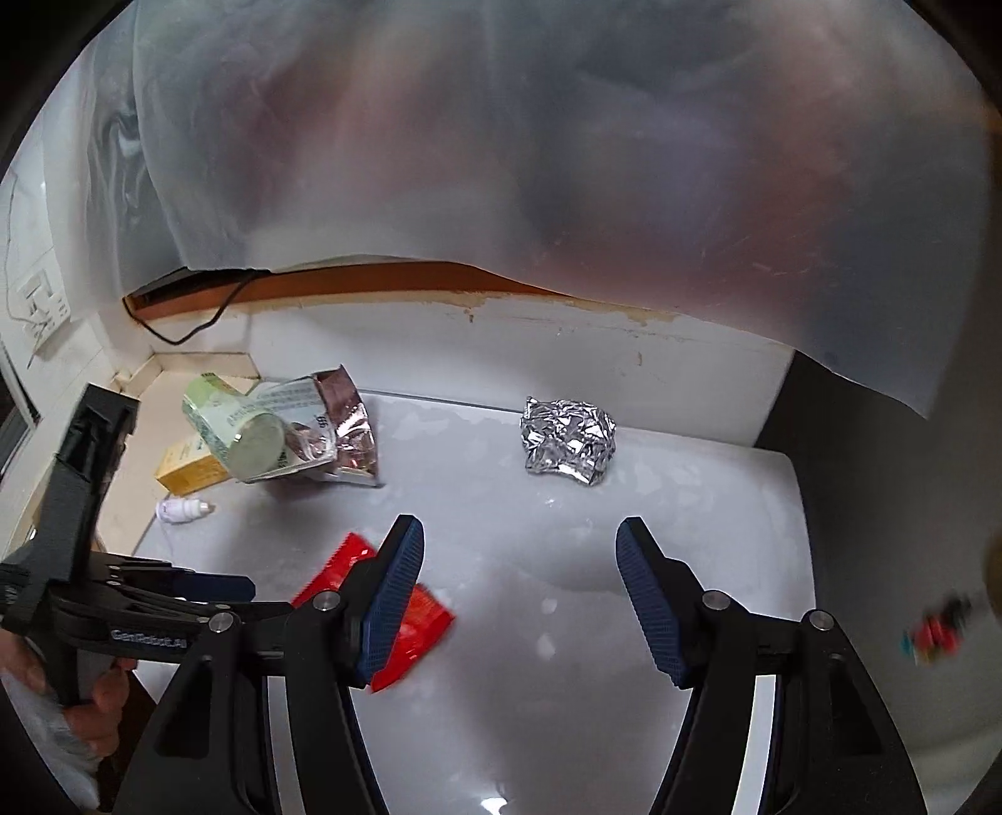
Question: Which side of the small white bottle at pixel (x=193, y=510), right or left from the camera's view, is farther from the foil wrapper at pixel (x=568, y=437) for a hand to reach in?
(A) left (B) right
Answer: (A) left

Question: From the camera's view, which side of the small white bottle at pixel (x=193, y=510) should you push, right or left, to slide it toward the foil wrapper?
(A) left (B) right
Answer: (A) left

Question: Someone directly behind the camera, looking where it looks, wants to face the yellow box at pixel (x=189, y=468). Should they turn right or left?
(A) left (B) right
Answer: (A) left

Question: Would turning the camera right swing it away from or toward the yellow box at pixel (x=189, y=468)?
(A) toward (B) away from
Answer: (B) away from

